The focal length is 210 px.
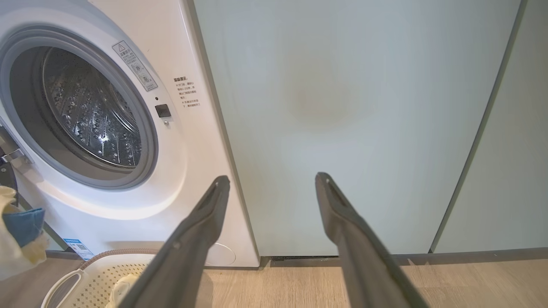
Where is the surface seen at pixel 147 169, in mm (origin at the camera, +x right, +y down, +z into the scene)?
(-274, 33, 445)

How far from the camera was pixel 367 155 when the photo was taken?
367mm

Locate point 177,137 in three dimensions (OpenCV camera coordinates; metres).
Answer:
(-0.184, -0.032, 0.394)

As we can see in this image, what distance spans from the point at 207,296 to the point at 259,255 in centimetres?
18.2

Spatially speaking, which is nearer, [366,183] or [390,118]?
[390,118]

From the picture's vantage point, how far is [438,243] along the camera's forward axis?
47.5cm

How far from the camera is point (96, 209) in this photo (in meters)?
0.521

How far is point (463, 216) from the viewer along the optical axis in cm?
42.4

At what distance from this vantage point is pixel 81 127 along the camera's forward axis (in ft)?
1.573

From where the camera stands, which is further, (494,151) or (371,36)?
(494,151)

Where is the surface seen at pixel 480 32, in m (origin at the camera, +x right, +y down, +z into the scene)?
(0.272, -0.162, 0.259)

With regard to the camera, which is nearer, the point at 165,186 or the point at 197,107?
the point at 197,107

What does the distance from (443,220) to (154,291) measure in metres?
0.560

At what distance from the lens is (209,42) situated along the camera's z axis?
0.291 metres

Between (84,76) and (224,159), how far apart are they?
34.6 cm

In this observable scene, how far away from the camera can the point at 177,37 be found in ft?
0.945

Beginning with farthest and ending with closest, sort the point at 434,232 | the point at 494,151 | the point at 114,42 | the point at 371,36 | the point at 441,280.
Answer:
the point at 441,280, the point at 434,232, the point at 494,151, the point at 114,42, the point at 371,36

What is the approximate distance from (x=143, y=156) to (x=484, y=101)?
609 mm

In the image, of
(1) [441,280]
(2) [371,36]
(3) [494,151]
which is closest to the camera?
(2) [371,36]

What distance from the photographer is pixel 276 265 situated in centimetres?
60.4

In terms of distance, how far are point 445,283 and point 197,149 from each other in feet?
2.221

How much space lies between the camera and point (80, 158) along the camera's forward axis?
51.0cm

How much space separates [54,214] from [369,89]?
0.820 m
